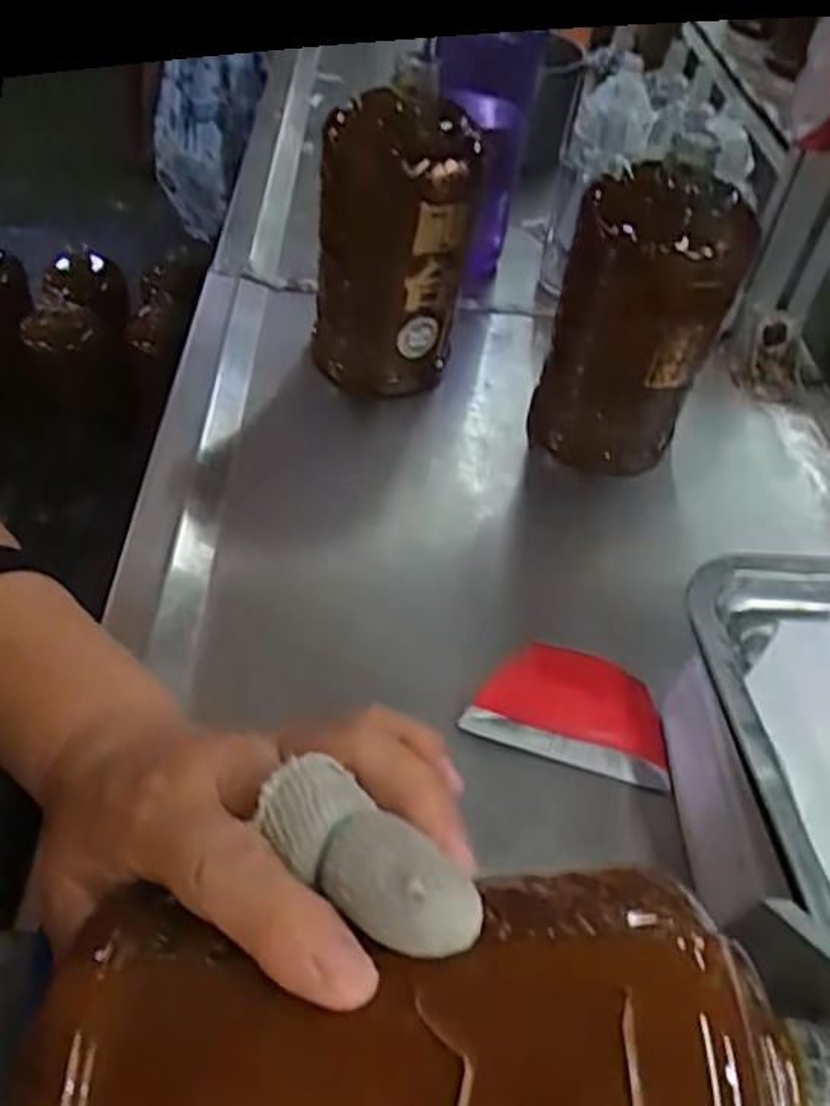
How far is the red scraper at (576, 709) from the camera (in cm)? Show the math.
Endpoints: (457, 720), (670, 784)
Actual span ≈ 10.0 cm
Apparent span = √((670 − 457)² + (784 − 720)²) = 222 px
Focal length ≈ 850 px
Depth = focal length × actual span ÷ apparent span = 850 × 10.0 ÷ 222 = 38.3 cm
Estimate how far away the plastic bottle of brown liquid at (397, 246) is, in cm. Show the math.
Endpoints: (410, 56), (391, 396)
Actual span ≈ 20.7 cm
Apparent span = √((410 − 391)² + (396 − 56)²) = 341 px
Depth = focal length × actual span ÷ apparent span = 850 × 20.7 ÷ 341 = 51.6 cm
